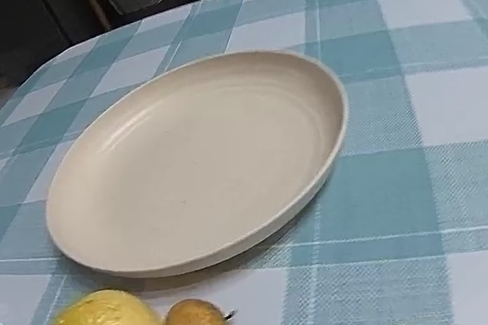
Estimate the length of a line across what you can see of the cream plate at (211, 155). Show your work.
Real size ≈ 19.9 cm
Edges: (51, 238), (344, 92)
Apparent size = √((344 - 51)² + (238 - 92)²) = 327 px
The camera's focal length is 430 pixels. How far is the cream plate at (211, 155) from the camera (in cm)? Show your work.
Distance = focal length · real size / apparent size = 430 · 19.9 / 327 = 26.2 cm
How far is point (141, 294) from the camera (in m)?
0.230
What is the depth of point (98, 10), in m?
1.919
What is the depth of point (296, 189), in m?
0.233
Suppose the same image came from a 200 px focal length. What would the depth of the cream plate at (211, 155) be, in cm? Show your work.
Distance = focal length · real size / apparent size = 200 · 19.9 / 327 = 12.2 cm
